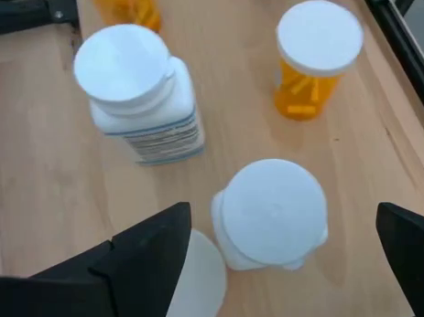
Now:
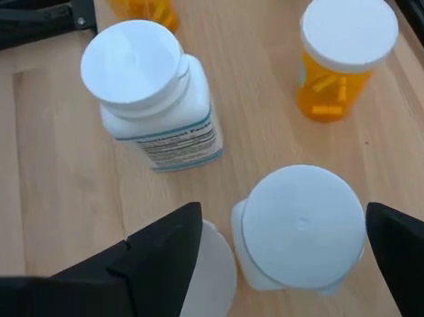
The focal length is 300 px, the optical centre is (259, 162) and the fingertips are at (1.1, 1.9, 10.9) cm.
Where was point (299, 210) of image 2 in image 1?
[271, 198]
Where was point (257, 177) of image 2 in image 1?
[235, 169]
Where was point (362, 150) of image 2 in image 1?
[332, 146]
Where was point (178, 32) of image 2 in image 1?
[161, 31]
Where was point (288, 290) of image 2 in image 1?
[262, 267]
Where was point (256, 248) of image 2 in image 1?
[234, 231]
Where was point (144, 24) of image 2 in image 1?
[133, 30]
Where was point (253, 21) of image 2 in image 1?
[233, 23]
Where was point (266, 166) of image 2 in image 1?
[243, 160]
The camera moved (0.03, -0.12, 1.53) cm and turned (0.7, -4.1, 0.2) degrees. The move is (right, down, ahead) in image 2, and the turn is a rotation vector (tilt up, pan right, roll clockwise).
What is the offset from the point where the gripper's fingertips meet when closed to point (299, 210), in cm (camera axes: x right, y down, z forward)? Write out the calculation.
Match in image 1: (271, 198)
Lens distortion: small
Without the rotation = (271, 198) rotated by (-0.7, 4.1, -0.2) degrees = (293, 202)
Shift in y = 202 - 210 = -8 px, too small to triangulate
Estimated depth: about 9.6 cm
Right of the camera = (x - centre x) * depth / focal length = (299 - 259) * 9.6 / 300 = 1.3 cm
Down from the camera = (y - centre y) * depth / focal length = (210 - 162) * 9.6 / 300 = 1.5 cm
From the fingertips = (right, down, depth) - fingertips = (1.3, 1.5, 9.6) - (1.1, 1.9, 10.9) = (0.2, -0.4, -1.3) cm
Between the fingers? yes
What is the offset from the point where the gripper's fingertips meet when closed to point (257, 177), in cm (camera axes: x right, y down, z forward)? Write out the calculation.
Match in image 1: (235, 169)
Lens distortion: small
Without the rotation = (235, 169) rotated by (-0.7, 4.1, -0.2) degrees = (257, 173)
Shift in y = 173 - 177 = -4 px, too small to triangulate
Estimated depth: about 18.6 cm
Right of the camera = (x - centre x) * depth / focal length = (257 - 259) * 18.6 / 300 = -0.1 cm
Down from the camera = (y - centre y) * depth / focal length = (177 - 162) * 18.6 / 300 = 0.9 cm
From the fingertips = (right, down, depth) - fingertips = (-0.1, 0.9, 18.6) - (1.1, 1.9, 10.9) = (-1.2, -1.0, 7.7) cm
Between the fingers? no
